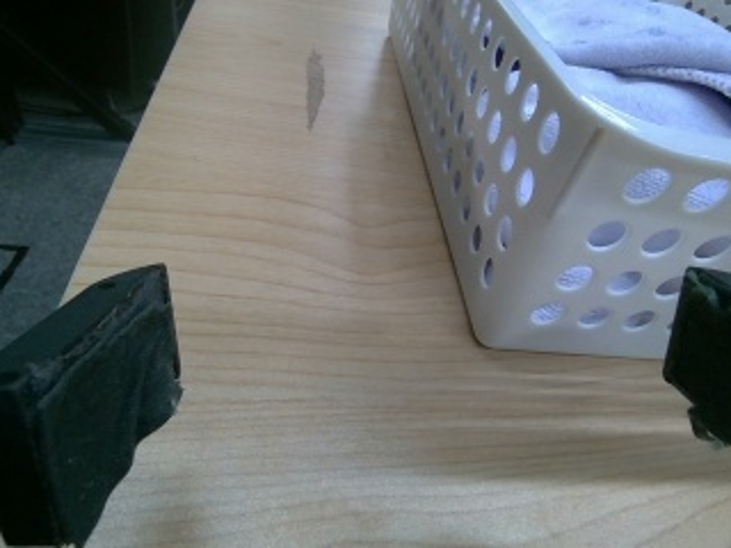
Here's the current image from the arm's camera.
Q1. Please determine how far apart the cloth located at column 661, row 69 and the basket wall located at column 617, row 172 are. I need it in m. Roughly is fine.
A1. 0.08 meters

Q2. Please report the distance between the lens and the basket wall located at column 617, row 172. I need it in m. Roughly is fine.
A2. 0.10 meters

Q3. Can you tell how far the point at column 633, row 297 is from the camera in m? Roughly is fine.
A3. 0.14 meters

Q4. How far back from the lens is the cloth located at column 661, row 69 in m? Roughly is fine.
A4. 0.16 meters

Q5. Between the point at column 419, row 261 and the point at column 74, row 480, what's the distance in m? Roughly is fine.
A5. 0.13 meters

